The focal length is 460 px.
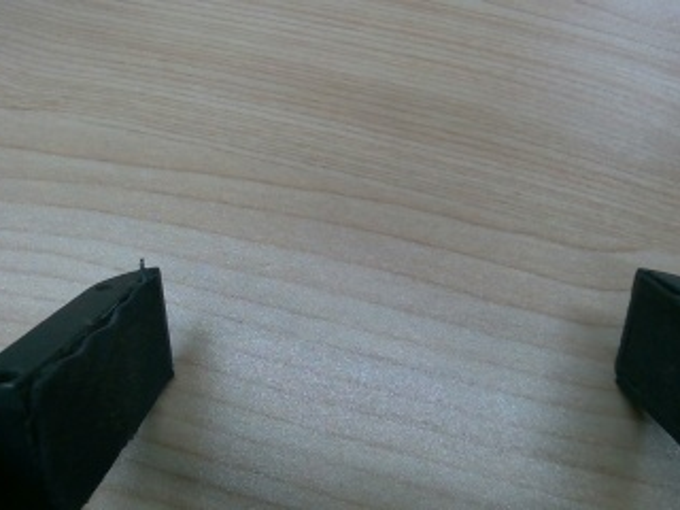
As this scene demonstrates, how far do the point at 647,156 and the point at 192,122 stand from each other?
12.2cm

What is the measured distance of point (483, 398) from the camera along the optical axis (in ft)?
0.30

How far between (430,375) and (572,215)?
54 mm

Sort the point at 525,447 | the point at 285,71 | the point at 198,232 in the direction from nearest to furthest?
the point at 525,447, the point at 198,232, the point at 285,71

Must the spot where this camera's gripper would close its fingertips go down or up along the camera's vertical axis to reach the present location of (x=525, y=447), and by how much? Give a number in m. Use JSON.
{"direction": "down", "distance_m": 0.031}

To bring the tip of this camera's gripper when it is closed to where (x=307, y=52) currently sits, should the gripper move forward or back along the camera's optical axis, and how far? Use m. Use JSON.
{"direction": "forward", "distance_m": 0.026}

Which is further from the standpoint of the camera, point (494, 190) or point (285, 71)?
point (285, 71)

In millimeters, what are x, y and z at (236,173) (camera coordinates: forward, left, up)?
(118, 26, 21)

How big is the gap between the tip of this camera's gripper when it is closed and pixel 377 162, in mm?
31

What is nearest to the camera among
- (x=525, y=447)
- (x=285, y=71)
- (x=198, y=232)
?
(x=525, y=447)

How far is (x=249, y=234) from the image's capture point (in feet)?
0.36

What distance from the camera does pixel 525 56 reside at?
0.14 metres

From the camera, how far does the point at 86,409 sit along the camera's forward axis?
0.203 ft

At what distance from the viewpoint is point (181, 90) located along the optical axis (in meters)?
0.13

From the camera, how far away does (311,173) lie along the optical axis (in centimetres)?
11.8

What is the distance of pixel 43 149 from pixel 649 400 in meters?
0.15

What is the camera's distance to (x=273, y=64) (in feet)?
0.45

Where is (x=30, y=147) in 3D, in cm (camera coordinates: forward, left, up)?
(12.4, 8.2, 2.8)

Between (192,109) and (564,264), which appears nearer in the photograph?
(564,264)

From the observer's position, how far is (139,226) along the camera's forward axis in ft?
0.37

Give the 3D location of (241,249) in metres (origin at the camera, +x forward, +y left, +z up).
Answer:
(0.108, 0.023, 0.001)

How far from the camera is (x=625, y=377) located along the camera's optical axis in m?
0.09

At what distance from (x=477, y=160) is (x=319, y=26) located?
0.07 m

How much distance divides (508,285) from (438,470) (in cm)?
4.2

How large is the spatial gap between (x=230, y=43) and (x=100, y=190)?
60mm

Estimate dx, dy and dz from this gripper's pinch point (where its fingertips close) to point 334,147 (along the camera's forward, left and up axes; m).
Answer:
(0.009, 0.013, 0.035)
